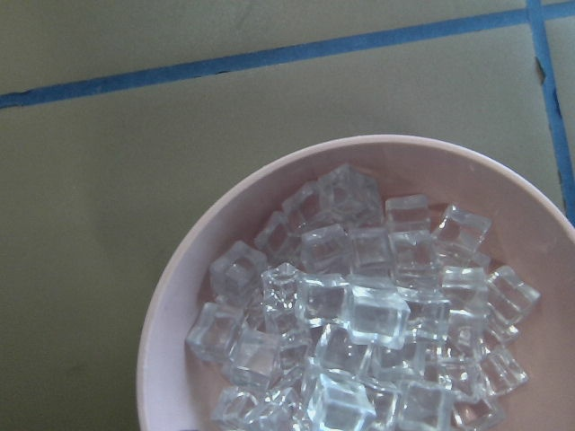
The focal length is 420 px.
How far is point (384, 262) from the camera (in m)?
0.215
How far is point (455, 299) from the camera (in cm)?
20.9
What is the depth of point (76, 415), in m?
0.259
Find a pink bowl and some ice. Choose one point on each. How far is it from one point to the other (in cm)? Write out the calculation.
Pink bowl: at (532, 237), depth ~ 19.5 cm
Ice: at (212, 337), depth ~ 21.1 cm
Gap across the image ~ 16.2 cm
Depth gap = 21.1 - 19.5 = 1.6 cm
Straight-line distance = sqrt(gap across the image**2 + depth gap**2) = sqrt(16.2**2 + 1.6**2) = 16.3 cm
